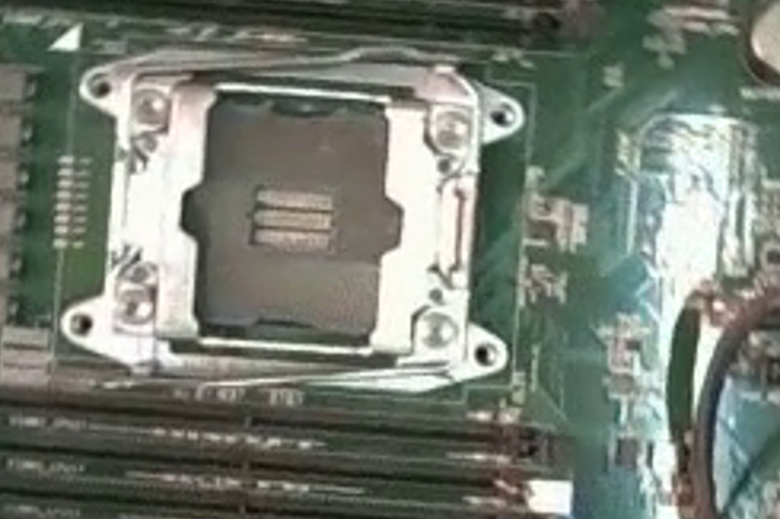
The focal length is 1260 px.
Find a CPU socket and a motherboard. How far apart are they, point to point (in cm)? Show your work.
CPU socket: pixel (291, 192), depth ≈ 29.2 cm
Motherboard: pixel (198, 224), depth ≈ 29.1 cm
Difference in the image plane ≈ 2.3 cm
Depth difference = 29.2 - 29.1 = 0.1 cm
Straight-line distance = sqrt(difference in the image plane^2 + depth difference^2) = sqrt(2.3^2 + 0.1^2) = 2.3 cm
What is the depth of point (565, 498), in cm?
28.9
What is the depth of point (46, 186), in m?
0.294
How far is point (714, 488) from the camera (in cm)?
29.2
